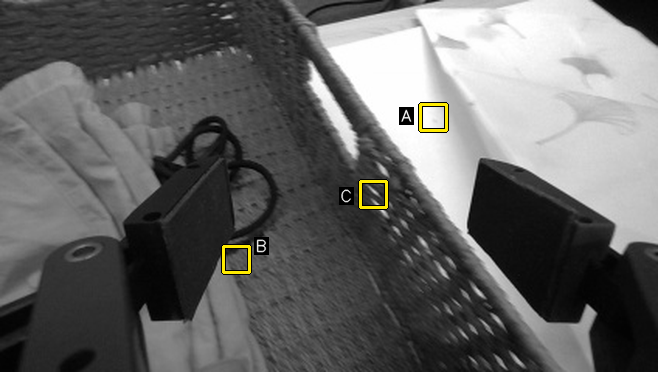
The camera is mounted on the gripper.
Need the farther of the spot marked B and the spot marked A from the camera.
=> spot marked A
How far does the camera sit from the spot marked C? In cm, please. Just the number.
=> 18.8
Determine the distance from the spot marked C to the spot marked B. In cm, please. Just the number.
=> 11.3
